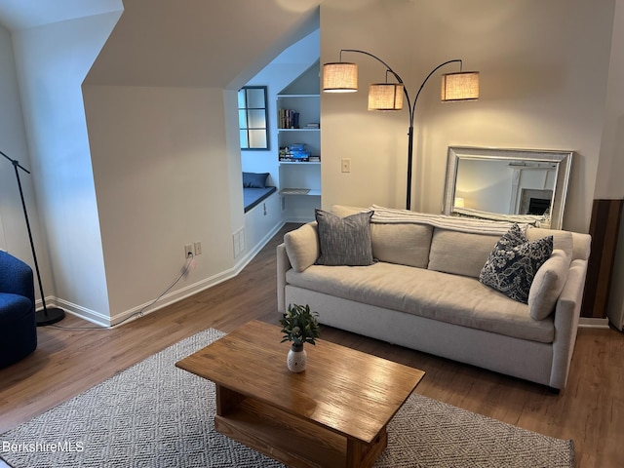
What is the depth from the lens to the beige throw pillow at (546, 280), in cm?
256.4
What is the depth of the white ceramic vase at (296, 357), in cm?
215.8
